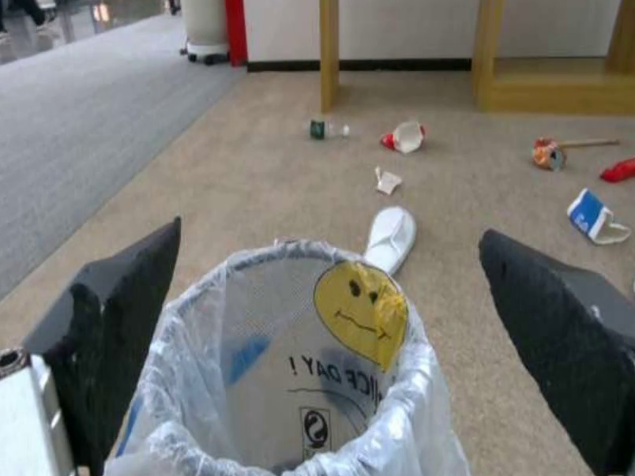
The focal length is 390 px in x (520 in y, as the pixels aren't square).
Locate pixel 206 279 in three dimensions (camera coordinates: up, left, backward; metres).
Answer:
(-0.032, 0.115, -0.398)

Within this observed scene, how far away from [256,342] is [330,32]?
138.9cm

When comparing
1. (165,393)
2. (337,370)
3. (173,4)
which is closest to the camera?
(165,393)

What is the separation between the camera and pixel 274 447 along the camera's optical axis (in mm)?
503

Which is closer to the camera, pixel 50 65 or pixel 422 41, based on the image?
pixel 422 41

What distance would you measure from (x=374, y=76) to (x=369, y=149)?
2.674 ft

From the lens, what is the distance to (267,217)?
104.1 cm

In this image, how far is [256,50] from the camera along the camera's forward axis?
2.23 meters

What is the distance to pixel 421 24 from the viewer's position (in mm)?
2034

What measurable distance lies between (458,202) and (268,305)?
2.489 feet

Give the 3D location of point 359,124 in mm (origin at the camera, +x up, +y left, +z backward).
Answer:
(334, -166, -1528)

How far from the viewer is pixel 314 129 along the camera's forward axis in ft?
4.60

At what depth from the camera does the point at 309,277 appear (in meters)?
0.44

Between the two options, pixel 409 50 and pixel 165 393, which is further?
pixel 409 50

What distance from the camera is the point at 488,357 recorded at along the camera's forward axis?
0.67 m

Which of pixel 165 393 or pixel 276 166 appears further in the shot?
pixel 276 166

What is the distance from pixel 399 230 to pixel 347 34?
1469 mm

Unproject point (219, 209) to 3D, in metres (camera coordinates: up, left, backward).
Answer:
(0.060, 0.276, -1.090)

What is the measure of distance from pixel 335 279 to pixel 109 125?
1.66 m

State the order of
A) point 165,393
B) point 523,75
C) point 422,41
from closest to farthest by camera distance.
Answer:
point 165,393
point 523,75
point 422,41

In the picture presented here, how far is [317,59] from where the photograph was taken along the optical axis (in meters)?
2.19

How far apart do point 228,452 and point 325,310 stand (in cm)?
15.6

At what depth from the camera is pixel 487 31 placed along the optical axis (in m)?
1.59
